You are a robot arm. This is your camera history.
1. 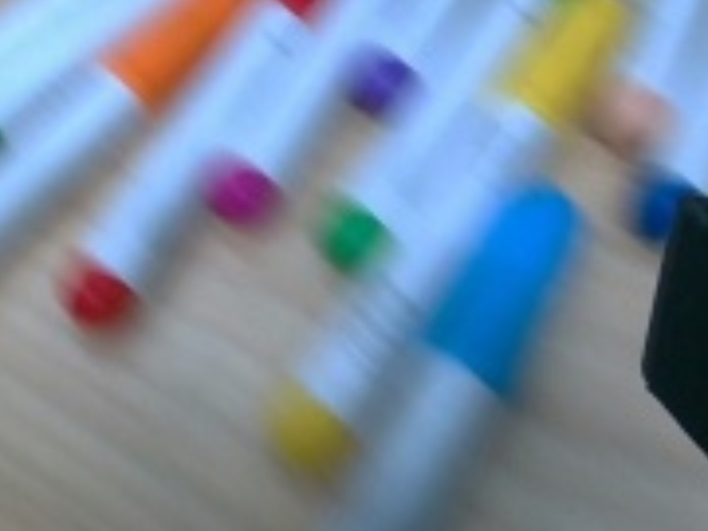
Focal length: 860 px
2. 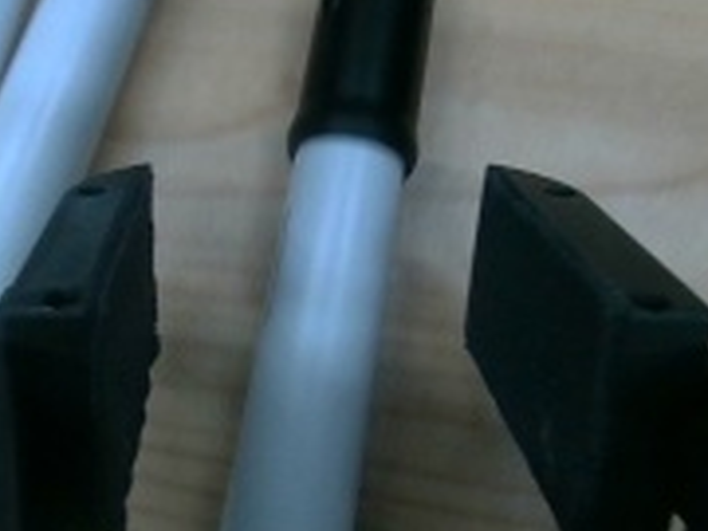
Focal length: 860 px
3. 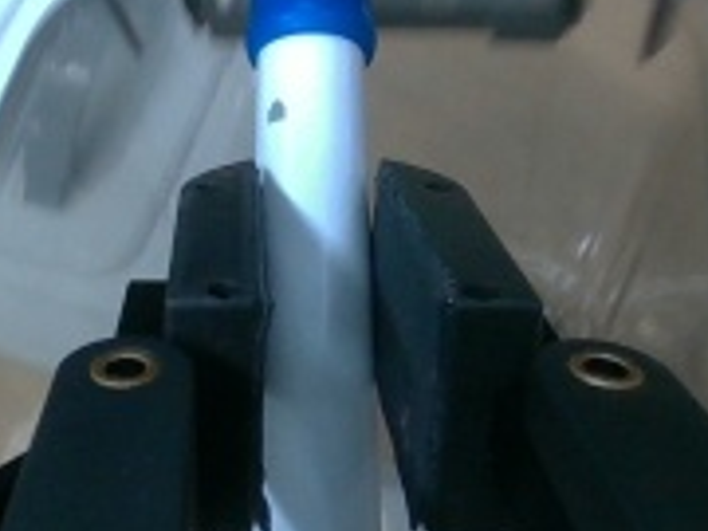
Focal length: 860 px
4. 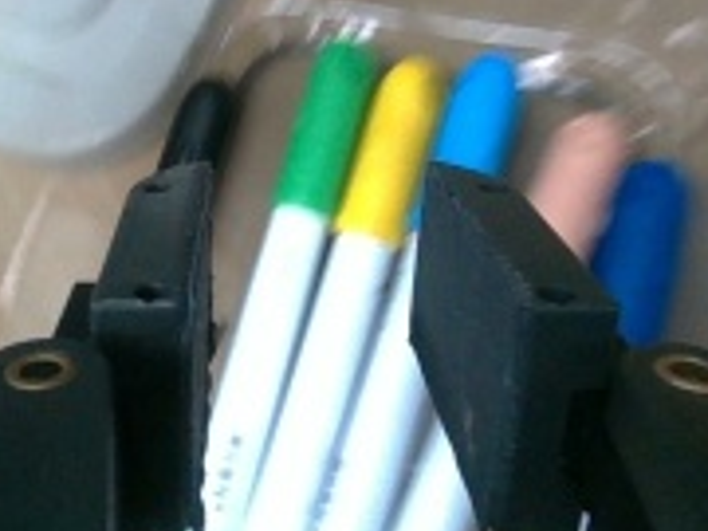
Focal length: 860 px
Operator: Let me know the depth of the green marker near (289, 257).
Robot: 20.7 centimeters
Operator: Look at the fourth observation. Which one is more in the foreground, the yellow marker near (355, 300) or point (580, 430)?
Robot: Point (580, 430)
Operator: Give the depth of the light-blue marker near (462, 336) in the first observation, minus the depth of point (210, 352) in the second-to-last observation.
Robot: 8.3 centimeters
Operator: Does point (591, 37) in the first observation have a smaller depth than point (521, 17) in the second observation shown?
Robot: No
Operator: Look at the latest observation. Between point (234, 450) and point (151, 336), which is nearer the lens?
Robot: Point (151, 336)
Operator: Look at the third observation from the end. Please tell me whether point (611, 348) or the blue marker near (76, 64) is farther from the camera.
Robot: The blue marker near (76, 64)
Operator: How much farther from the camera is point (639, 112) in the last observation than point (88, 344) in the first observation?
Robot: 5.1 centimeters
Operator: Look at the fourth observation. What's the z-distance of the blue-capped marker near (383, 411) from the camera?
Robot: 20.1 centimeters
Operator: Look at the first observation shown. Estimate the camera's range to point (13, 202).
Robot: 17.5 centimeters
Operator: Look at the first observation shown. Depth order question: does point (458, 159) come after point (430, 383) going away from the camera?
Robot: Yes
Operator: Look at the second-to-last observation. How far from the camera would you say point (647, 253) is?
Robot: 29.3 centimeters
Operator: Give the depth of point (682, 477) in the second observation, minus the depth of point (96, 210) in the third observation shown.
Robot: -25.2 centimeters
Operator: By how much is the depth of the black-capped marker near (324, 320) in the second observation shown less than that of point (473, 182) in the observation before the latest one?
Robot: 21.1 centimeters
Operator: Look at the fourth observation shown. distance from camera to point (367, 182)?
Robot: 20.8 centimeters
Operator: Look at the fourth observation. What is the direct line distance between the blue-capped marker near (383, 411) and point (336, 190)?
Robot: 5.3 centimeters
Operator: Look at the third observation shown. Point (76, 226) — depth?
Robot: 32.6 centimeters
